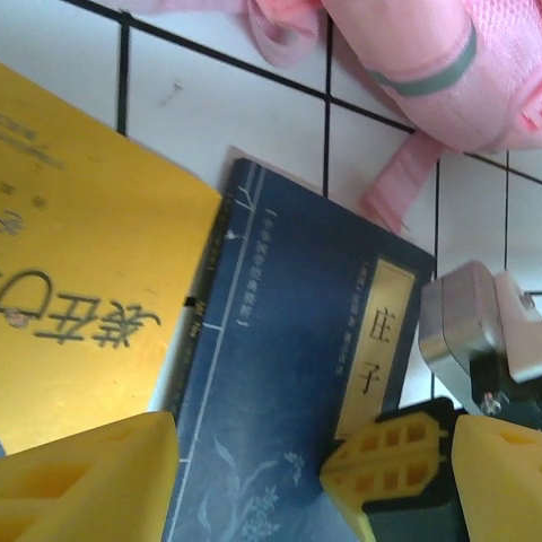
**Suppose the strap @ <403, 183> gets towed away from the dark blue book @ <287, 339>. Which side of the strap @ <403, 183> is at the front, right or left?**
right

**If the dark blue book @ <287, 339> tows the strap @ <403, 183> behind it, which way is the pair heading in the image, right or left?**
left

**To centre the yellow book @ <51, 281>, which direction would be counterproductive to pan, left or right?**
right

**Compared with the left side of the image, does the right side show more or less of the yellow book @ <51, 281>?**
less

**In a coordinate system for this image where y increases upward, would the strap @ <403, 183> get a higher y value than the yellow book @ <51, 281>?**
yes

**Using a depth slice that isolates whichever of the yellow book @ <51, 281> and the dark blue book @ <287, 339> is nearer, would the slice contain the dark blue book @ <287, 339>?**
no

